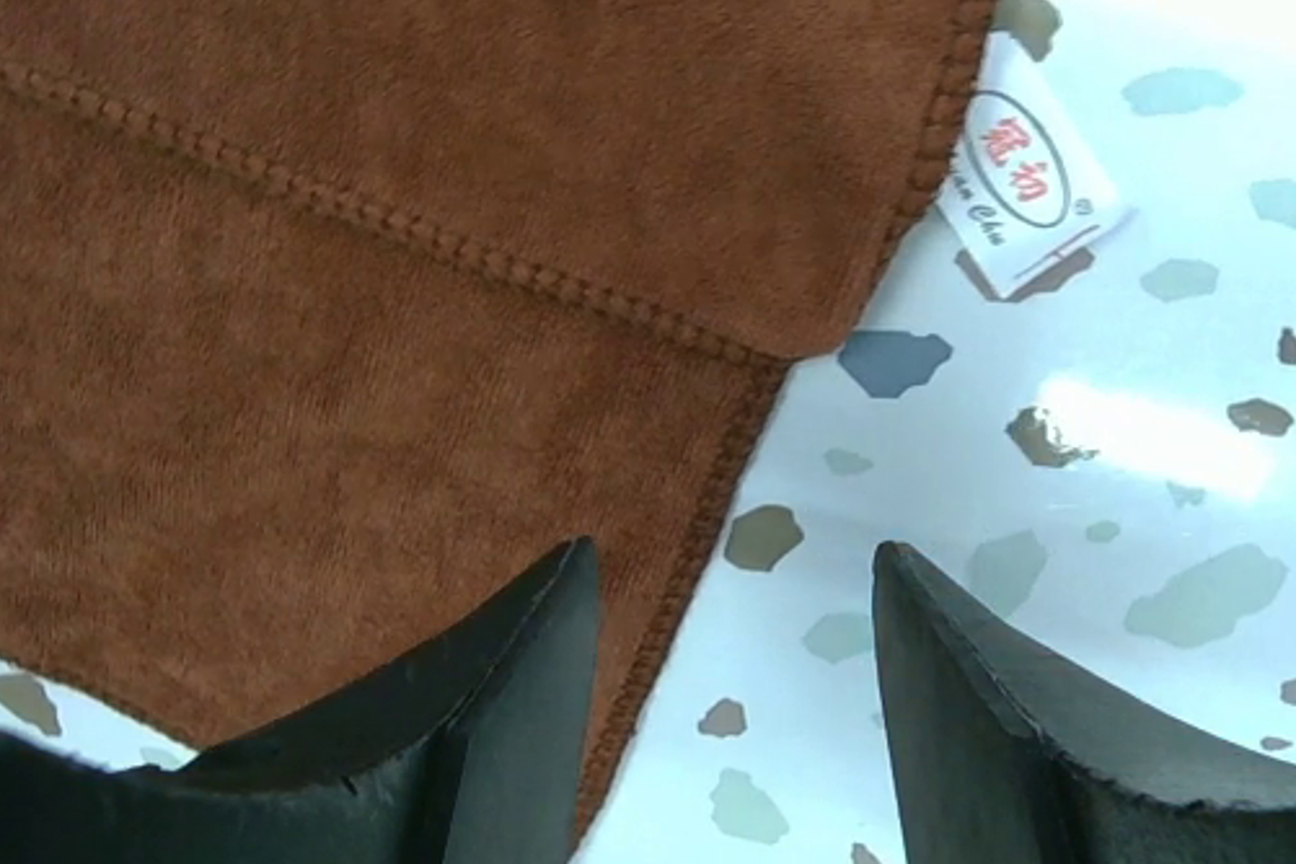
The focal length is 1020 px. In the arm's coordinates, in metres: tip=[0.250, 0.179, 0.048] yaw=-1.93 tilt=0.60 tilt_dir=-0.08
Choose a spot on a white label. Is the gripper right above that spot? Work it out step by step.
White label: pixel (1028, 195)
Spot straight below the gripper: (776, 478)
Offset right in the picture ≈ 0.040 m
Offset up in the picture ≈ 0.052 m
Picture right, in the arm's axes = (cos(yaw), sin(yaw)) = (cos(-1.93), sin(-1.93)) = (-0.352, -0.936)
Picture up, in the arm's axes = (-sin(yaw), cos(yaw)) = (0.936, -0.352)
Move = offset right · picture right + offset up · picture up = 0.040 · (-0.352, -0.936) + 0.052 · (0.936, -0.352) = (0.035, -0.056) m
Goal = tip + move = (0.250, 0.179) + (0.035, -0.056) = (0.285, 0.123) m
Length of the move = √(0.035² + (-0.056)²) = 0.066 m
Lined up (within 0.02 m)? 0.066 ≥ 0.02, so no
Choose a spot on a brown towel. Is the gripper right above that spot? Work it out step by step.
Brown towel: pixel (391, 184)
Spot straight below the gripper: (776, 478)
Offset right in the picture ≈ -0.066 m
Offset up in the picture ≈ 0.052 m
Picture right, in the arm's axes = (cos(yaw), sin(yaw)) = (cos(-1.93), sin(-1.93)) = (-0.352, -0.936)
Picture up, in the arm's axes = (-sin(yaw), cos(yaw)) = (0.936, -0.352)
Move = offset right · picture right + offset up · picture up = -0.066 · (-0.352, -0.936) + 0.052 · (0.936, -0.352) = (0.072, 0.043) m
Goal = tip + move = (0.250, 0.179) + (0.072, 0.043) = (0.322, 0.222) m
Length of the move = √(0.072² + 0.043²) = 0.084 m
Lined up (within 0.02 m)? 0.084 ≥ 0.02, so no
